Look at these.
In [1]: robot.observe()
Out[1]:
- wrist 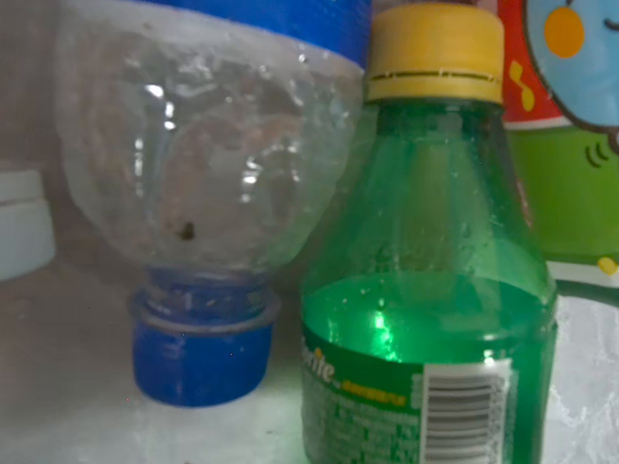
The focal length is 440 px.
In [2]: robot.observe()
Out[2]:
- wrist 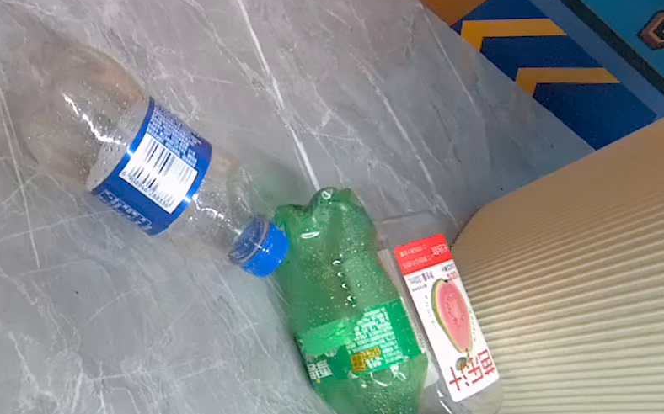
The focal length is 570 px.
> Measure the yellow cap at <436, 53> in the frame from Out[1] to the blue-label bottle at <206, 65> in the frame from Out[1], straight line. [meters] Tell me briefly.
Roughly 0.043 m in a straight line.
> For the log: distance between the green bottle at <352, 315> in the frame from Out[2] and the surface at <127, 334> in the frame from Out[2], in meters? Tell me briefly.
~0.124 m
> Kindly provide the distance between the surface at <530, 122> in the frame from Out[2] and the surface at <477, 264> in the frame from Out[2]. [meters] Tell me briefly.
0.261 m or so.
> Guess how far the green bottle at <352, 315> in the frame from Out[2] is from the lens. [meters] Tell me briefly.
Approximately 0.331 m.
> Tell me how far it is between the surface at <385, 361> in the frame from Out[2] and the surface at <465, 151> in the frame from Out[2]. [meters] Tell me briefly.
My estimate is 0.293 m.
